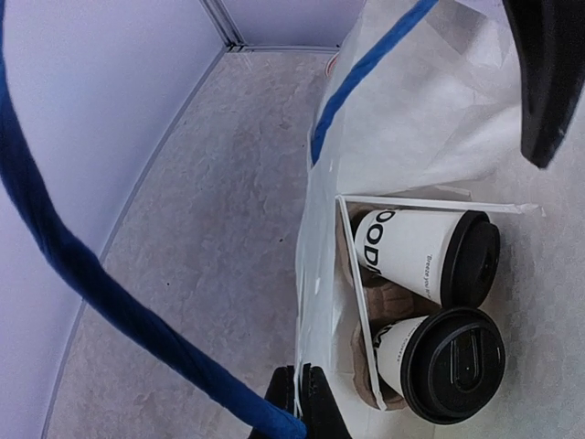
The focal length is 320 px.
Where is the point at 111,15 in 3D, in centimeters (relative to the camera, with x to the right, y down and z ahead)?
(-30.9, -35.0, 41.2)

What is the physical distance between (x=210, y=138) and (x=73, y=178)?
0.25 metres

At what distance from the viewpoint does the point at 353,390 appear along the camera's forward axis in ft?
1.04

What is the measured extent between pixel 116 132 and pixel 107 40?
0.17 metres

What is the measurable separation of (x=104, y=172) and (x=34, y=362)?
0.39m

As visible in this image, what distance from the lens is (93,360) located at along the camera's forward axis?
440 millimetres

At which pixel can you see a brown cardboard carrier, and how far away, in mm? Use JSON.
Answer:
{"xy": [384, 297], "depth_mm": 303}

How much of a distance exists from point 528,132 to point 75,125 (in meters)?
0.57

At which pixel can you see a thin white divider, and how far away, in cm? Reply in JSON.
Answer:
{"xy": [359, 283], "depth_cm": 29.8}

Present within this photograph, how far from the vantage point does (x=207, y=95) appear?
0.59m

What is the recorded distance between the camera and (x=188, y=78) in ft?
2.03

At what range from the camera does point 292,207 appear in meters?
0.44

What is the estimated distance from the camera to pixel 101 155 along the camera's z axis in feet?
1.62

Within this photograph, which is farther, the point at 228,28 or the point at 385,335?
the point at 228,28

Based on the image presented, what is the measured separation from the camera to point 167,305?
436 millimetres

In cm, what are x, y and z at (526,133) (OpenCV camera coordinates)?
(7.0, -2.6, 7.7)

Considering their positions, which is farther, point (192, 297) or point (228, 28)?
point (228, 28)

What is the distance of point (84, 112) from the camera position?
438 millimetres

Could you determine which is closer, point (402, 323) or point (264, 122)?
point (402, 323)
